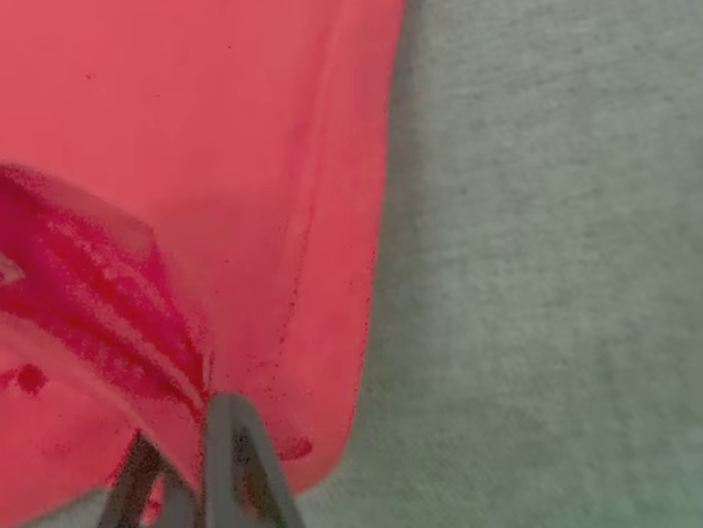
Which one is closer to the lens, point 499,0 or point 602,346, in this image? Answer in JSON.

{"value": "point 602,346"}

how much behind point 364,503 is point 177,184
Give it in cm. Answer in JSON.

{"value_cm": 3}

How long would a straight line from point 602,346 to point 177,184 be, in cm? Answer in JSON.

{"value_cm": 10}

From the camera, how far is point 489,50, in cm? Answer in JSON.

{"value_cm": 21}

